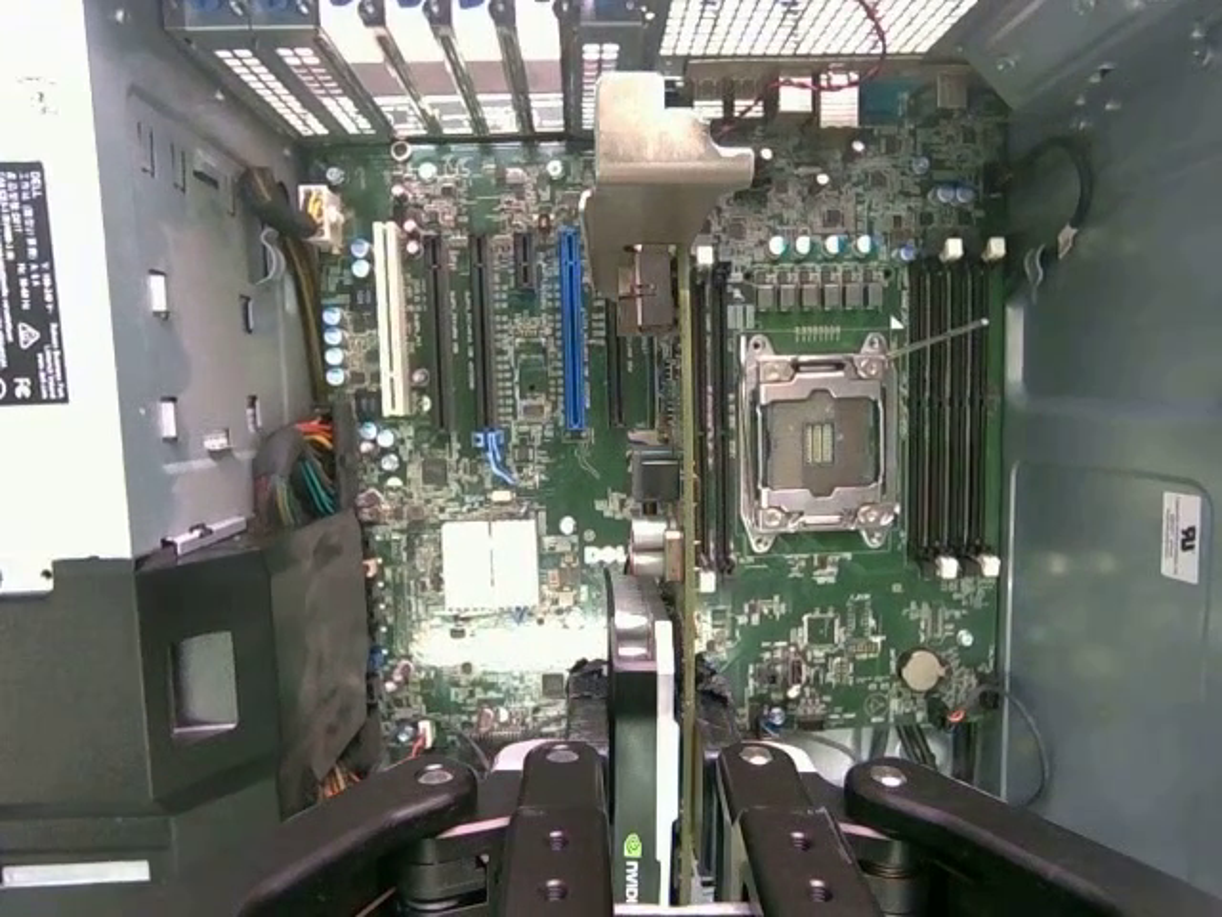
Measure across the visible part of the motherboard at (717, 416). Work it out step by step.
Actual span ≈ 30.2 cm
Edges: (361, 435), (1000, 402)
Apparent span = √((1000 − 361)² + (435 − 402)²) = 640 px
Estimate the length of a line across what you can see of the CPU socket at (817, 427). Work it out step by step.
Actual span ≈ 8.3 cm
Edges: (816, 357), (819, 532)
Apparent span = √((819 − 816)² + (532 − 357)²) = 175 px
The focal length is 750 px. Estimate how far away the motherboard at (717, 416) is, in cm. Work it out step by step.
Depth = focal length × actual span / apparent span = 750 × 30.2 / 640 = 35.4 cm
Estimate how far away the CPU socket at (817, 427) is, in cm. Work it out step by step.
Depth = focal length × actual span / apparent span = 750 × 8.3 / 175 = 35.6 cm
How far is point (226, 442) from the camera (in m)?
0.27
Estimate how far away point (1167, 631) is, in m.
0.26
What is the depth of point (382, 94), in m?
0.29
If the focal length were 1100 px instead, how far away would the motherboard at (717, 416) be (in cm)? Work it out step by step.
Depth = focal length × actual span / apparent span = 1100 × 30.2 / 640 = 51.9 cm
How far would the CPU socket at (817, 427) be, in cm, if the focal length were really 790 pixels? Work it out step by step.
Depth = focal length × actual span / apparent span = 790 × 8.3 / 175 = 37.5 cm
